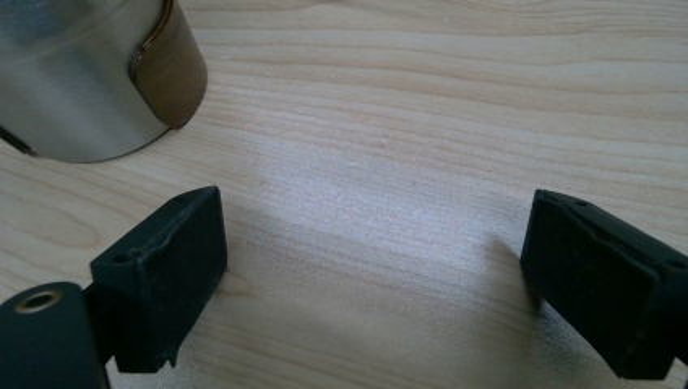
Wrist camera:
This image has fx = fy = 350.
1. Please tell me whether the cup located at (88,73) or the spot at pixel (184,256) is farther from the camera.
the cup located at (88,73)
2. Please tell me whether the spot at pixel (198,214) or the spot at pixel (429,62) is farther from the camera.
the spot at pixel (429,62)
3. Please tell me whether the spot at pixel (364,115) or the spot at pixel (292,273) is farther from the camera.
the spot at pixel (364,115)
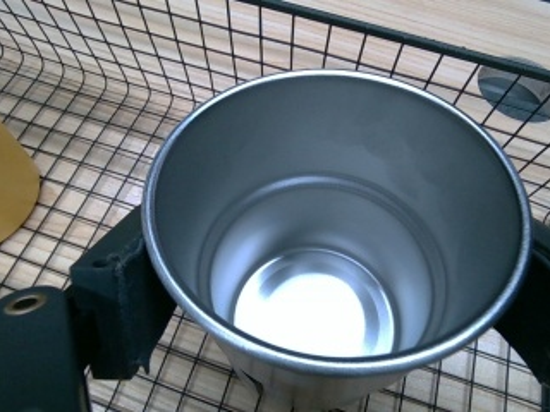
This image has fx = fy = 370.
4. Please tell me whether the spot at pixel (238,263) or the spot at pixel (372,146) is farther from the camera.
the spot at pixel (238,263)
5. Please tell me whether the steel cup located at (332,232) or the spot at pixel (100,193) is farther from the camera.
the spot at pixel (100,193)
6. Please tell me whether the spot at pixel (317,127) or the spot at pixel (179,344) is farther from the camera.
the spot at pixel (179,344)
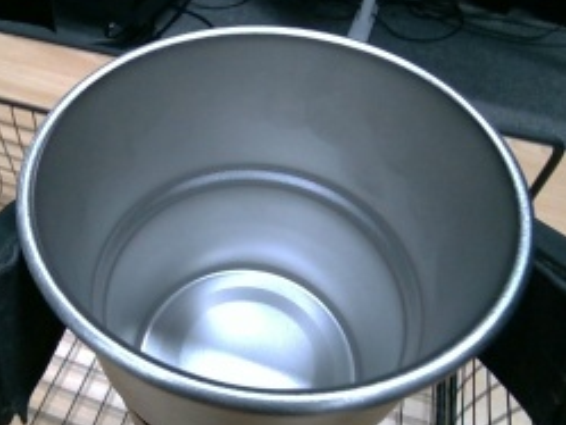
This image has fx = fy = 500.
7. Please tell me whether the spot at pixel (408,178) or the plain steel cup located at (276,260) is farther from the camera.
the plain steel cup located at (276,260)
8. Please tell me whether the spot at pixel (248,151) or the spot at pixel (85,401) is farther from the camera.
the spot at pixel (85,401)
9. Please tell me whether the spot at pixel (458,244) or the spot at pixel (512,94) is farther from the camera.
the spot at pixel (512,94)
